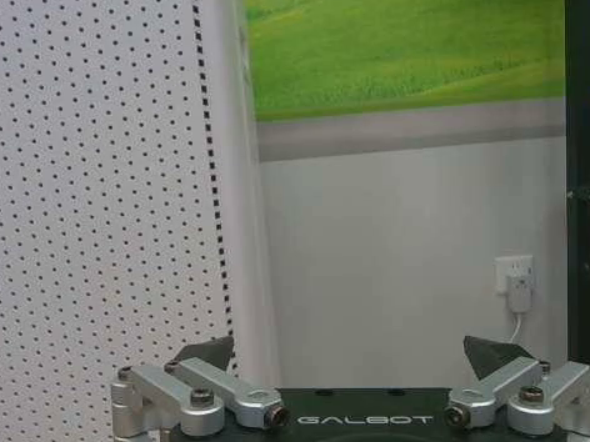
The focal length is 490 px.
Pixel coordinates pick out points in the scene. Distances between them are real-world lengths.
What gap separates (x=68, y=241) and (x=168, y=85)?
208mm

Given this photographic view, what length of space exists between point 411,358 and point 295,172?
502 millimetres

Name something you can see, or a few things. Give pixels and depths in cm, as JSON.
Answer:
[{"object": "wall socket", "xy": [506, 266], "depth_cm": 107.4}]

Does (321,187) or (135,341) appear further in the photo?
(321,187)

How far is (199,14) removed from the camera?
53.9 cm

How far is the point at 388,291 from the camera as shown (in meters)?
1.099

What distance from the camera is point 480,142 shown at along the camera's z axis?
1.048m

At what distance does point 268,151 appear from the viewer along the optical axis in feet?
3.494

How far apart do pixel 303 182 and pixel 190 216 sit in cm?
53.9

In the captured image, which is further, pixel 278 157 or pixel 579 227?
pixel 278 157

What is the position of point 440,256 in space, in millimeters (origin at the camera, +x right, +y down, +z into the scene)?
(325, 80, 1084)

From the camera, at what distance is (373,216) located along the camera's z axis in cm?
107.9

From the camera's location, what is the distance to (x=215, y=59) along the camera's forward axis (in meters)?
0.552

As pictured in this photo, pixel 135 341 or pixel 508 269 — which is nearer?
pixel 135 341

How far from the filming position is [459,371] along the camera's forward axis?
1.113 metres

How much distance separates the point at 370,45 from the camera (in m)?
1.034

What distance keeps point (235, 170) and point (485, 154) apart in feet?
2.240

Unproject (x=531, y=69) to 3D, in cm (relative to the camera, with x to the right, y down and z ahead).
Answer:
(50.3, -32.3, 102.4)
